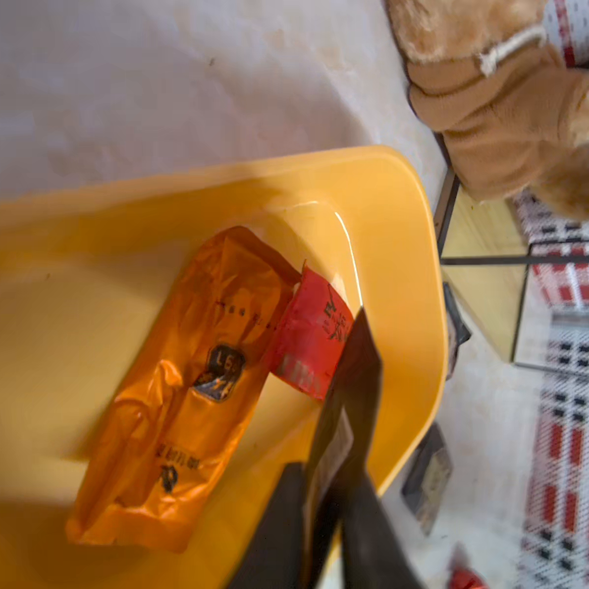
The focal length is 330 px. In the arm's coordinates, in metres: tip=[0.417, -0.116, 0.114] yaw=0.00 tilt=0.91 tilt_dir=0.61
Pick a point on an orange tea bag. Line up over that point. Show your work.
Orange tea bag: pixel (182, 408)
Spot straight below the gripper: (196, 412)
Gap right in the picture ≈ -0.006 m
Gap up in the picture ≈ 0.003 m
Picture right, in the arm's axes = (cos(yaw), sin(yaw)) = (cos(0.00), sin(0.00)) = (1.000, 0.000)
Picture up, in the arm's axes = (-sin(yaw), cos(yaw)) = (0.000, 1.000)
Move = gap right × picture right + gap up × picture up = -0.006 × (1.000, 0.000) + 0.003 × (0.000, 1.000) = (-0.006, 0.003) m
Target = tip + move = (0.417, -0.116) + (-0.006, 0.003) = (0.411, -0.113) m
Distance to move = √((-0.006)² + 0.003²) = 0.007 m
Lined up before moving (within 0.02 m)? 0.007 < 0.02, so yes
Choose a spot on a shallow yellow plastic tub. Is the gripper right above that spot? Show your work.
Shallow yellow plastic tub: pixel (2, 305)
Spot straight below the gripper: (196, 412)
Gap right in the picture ≈ -0.062 m
Gap up in the picture ≈ 0.047 m
Picture right, in the arm's axes = (cos(yaw), sin(yaw)) = (cos(0.00), sin(0.00)) = (1.000, 0.000)
Picture up, in the arm's axes = (-sin(yaw), cos(yaw)) = (0.000, 1.000)
Move = gap right × picture right + gap up × picture up = -0.062 × (1.000, 0.000) + 0.047 × (0.000, 1.000) = (-0.062, 0.047) m
Target = tip + move = (0.417, -0.116) + (-0.062, 0.047) = (0.355, -0.069) m
Distance to move = √((-0.062)² + 0.047²) = 0.078 m
Lined up (within 0.02 m)? 0.078 ≥ 0.02, so no
